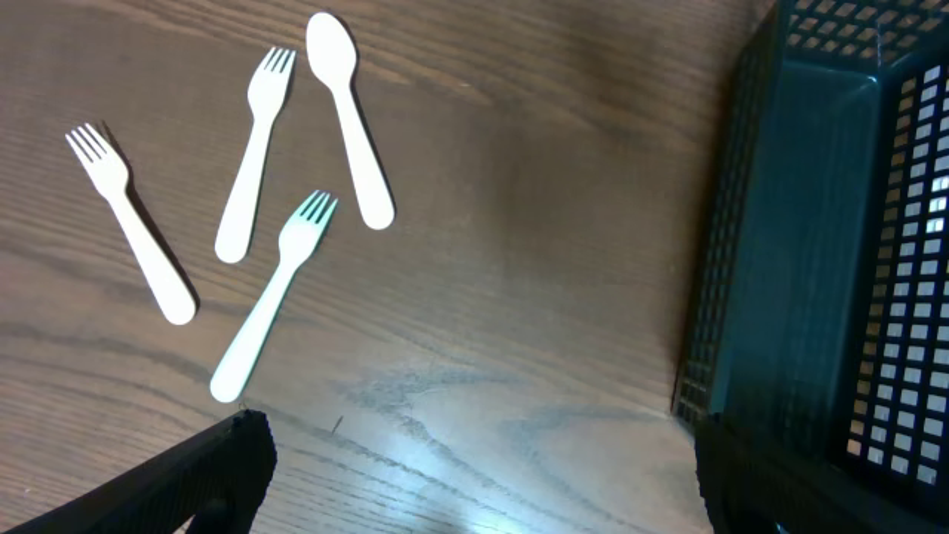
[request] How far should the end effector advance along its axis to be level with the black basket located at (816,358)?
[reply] 185 millimetres along the approach axis.
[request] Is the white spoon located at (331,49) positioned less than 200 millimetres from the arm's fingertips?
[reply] nope
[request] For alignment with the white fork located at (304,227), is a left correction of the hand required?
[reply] yep
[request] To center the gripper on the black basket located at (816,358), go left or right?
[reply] The black basket located at (816,358)? right.
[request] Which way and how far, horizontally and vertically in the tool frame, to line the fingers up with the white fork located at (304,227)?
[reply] The in-plane displacement from the gripper axis to the white fork located at (304,227) amounts to 119 millimetres to the left and 48 millimetres down.
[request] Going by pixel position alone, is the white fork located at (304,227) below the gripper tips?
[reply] Nope.
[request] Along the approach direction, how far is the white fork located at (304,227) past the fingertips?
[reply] 238 millimetres more.
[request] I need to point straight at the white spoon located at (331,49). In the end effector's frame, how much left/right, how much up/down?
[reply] The alignment correction needed for the white spoon located at (331,49) in the gripper's frame is 105 millimetres to the left and 62 millimetres up.
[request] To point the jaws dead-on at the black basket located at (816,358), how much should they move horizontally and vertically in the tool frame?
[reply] It's 223 millimetres to the right and 119 millimetres down in the gripper's frame.
